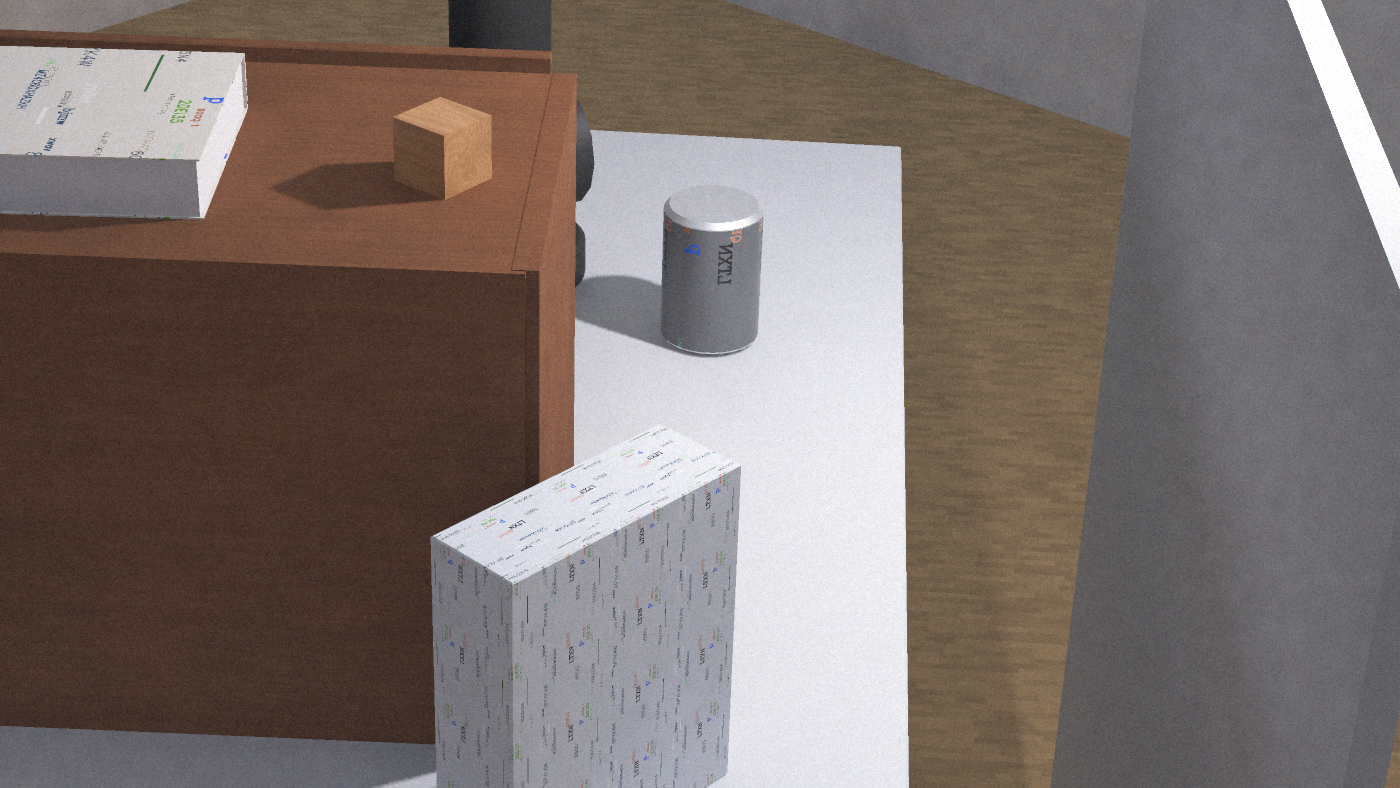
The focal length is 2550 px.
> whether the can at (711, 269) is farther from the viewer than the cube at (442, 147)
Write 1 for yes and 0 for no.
1
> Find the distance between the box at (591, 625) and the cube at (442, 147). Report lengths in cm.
28 cm
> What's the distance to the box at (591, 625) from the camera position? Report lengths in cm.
132 cm
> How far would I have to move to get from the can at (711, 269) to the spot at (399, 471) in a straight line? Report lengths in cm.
52 cm
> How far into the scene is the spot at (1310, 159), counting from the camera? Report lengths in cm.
142 cm
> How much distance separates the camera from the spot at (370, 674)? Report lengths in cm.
146 cm
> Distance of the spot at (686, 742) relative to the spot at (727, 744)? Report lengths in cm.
4 cm
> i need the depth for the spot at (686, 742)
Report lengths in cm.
143 cm
